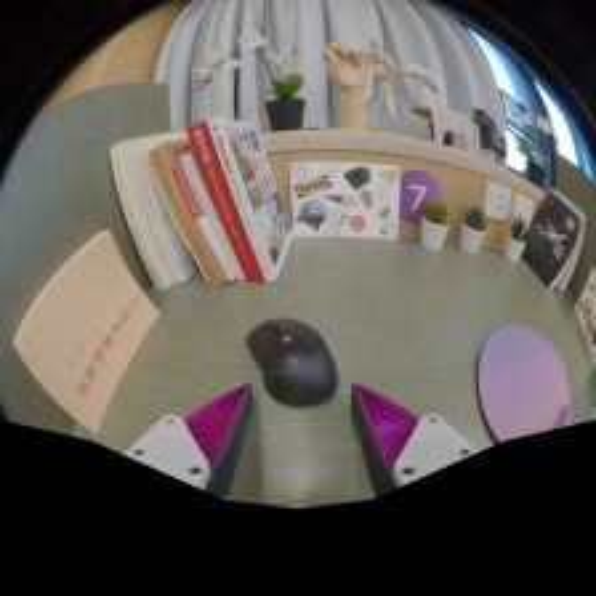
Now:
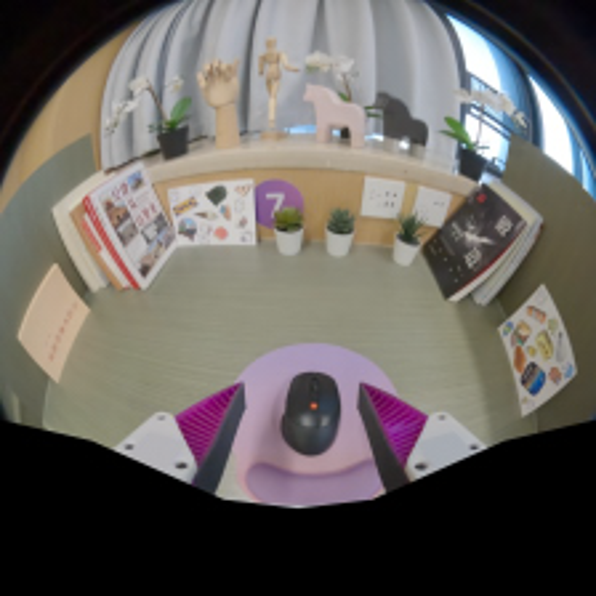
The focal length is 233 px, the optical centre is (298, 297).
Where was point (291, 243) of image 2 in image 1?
[438, 237]
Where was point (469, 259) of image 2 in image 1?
[555, 252]
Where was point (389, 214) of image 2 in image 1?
[501, 216]
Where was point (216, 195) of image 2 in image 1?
[357, 177]
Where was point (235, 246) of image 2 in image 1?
[372, 239]
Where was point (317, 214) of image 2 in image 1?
[452, 211]
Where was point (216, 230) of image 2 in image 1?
[352, 218]
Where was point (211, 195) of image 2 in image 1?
[350, 177]
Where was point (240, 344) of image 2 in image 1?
[456, 335]
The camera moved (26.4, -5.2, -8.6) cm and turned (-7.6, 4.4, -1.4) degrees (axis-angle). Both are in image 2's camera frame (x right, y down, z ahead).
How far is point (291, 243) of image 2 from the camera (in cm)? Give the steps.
Same point in image 1: (438, 237)
Lens distortion: too large to triangulate
Estimated depth ~ 46.5 cm
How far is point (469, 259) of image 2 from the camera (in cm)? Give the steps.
Same point in image 1: (555, 252)
Lens distortion: too large to triangulate
Estimated depth ~ 36.6 cm
